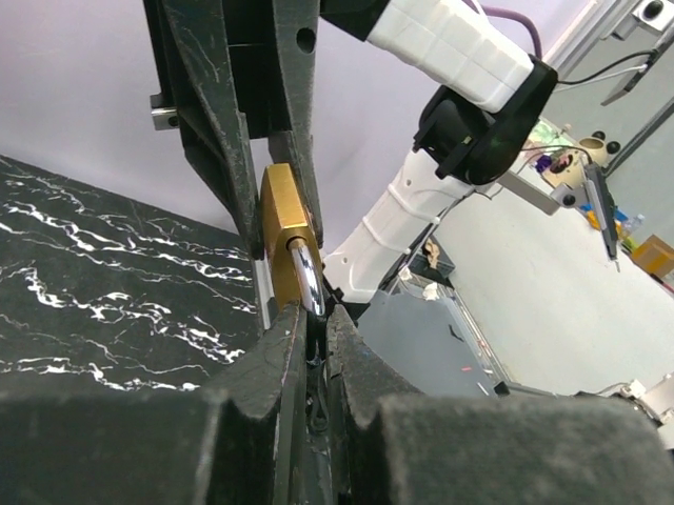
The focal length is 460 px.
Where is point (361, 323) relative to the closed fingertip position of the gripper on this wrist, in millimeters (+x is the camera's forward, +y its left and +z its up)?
(660, -50, -107)

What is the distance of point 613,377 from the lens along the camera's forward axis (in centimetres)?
210.9

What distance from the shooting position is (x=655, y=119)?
8.418 feet

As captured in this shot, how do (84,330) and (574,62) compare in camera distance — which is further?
(574,62)

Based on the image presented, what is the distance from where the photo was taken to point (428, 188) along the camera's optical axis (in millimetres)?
478

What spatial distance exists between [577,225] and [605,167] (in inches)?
19.02

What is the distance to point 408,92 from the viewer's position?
29.55 inches

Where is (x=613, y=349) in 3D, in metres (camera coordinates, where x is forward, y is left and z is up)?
(2.143, -1.288, -0.455)

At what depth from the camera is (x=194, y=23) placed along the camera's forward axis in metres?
0.16

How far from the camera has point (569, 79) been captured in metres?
0.77

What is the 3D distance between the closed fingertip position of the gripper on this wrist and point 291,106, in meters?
0.08

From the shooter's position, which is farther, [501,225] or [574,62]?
[501,225]

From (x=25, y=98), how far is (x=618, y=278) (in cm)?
243.2

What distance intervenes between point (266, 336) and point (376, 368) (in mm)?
33

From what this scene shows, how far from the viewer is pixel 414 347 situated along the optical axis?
2.777 ft

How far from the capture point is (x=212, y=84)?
0.552ft

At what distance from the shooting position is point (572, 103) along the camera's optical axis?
3050 mm

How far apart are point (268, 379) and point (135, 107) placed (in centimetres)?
67.2

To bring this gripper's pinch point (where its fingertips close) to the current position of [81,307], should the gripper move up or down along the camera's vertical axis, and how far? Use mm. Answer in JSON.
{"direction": "down", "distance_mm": 44}

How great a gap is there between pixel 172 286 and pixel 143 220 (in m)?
0.14

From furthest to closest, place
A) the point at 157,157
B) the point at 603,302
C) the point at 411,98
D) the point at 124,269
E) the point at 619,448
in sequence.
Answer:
the point at 603,302 > the point at 411,98 > the point at 157,157 > the point at 124,269 > the point at 619,448

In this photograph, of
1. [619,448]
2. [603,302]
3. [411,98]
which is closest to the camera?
[619,448]

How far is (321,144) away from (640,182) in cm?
248.1

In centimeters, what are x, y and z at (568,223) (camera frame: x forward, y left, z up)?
(252.4, -126.4, 15.8)

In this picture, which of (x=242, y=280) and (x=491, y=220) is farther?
(x=491, y=220)

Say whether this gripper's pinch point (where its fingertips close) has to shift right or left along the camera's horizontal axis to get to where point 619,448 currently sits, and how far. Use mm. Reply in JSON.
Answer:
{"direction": "right", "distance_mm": 27}

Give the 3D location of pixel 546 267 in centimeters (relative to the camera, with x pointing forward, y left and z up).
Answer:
(255.4, -115.7, -8.5)
